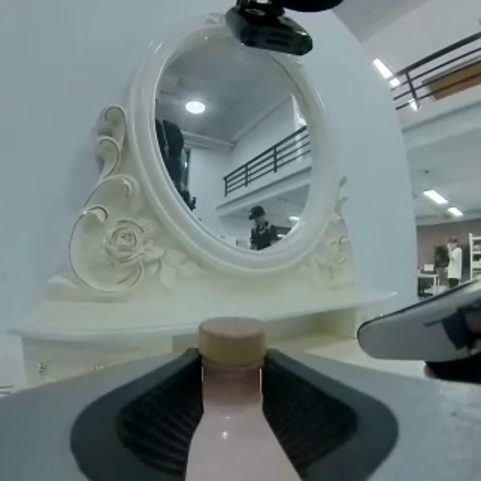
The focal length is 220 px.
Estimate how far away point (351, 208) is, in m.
0.649
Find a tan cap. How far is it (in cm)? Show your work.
Pixel: (233, 339)
Edges: (197, 343), (265, 343)
Apparent size = 265 - 197 = 68 px
Real size ≈ 3.2 cm
Distance = focal length * real size / apparent size = 220 * 3.2 / 68 = 10.4 cm
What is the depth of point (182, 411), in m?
0.085
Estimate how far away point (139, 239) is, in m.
0.343
